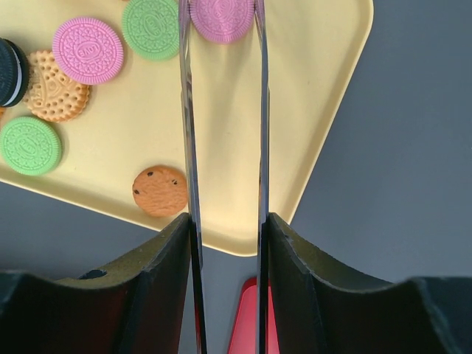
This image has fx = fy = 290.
Is it false that the yellow tray @ <128, 130> sits left of the photo's centre?

no

In a horizontally flipped copy of this photo, which side would the pink cookie @ <87, 48> be on compared with the orange cookie @ <159, 187>, right or left?

right

If x-coordinates increased from the right edge toward the left edge, would the orange cookie @ <159, 187> have a higher x-coordinate than the pink cookie @ <87, 48>?

no

Trimming the image upward from its lower edge, which of the pink cookie @ <87, 48> or the orange cookie @ <159, 187> is the last to be trimmed off?

the pink cookie

